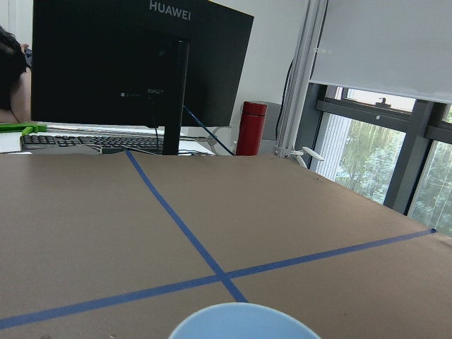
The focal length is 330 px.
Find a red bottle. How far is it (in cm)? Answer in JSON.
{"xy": [253, 112], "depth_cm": 82.3}
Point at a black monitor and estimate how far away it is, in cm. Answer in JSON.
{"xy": [110, 56], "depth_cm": 68.1}
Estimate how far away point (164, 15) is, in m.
0.714
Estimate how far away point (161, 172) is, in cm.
57.5
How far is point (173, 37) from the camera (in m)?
0.744
